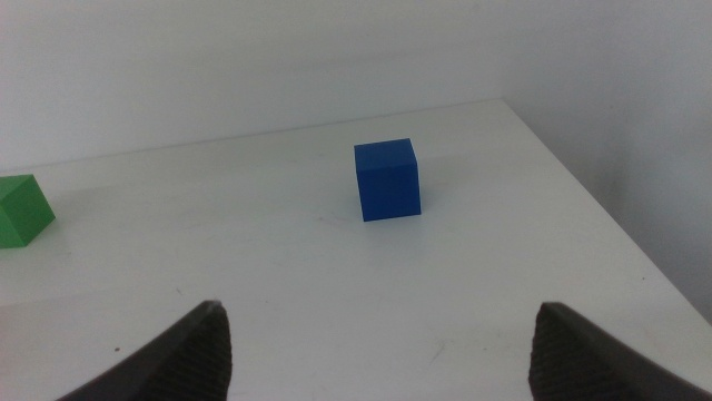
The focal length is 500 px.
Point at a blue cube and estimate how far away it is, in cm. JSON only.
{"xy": [387, 179], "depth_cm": 41.4}
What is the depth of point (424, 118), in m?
0.622
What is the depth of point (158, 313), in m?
0.368
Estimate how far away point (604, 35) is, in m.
0.603
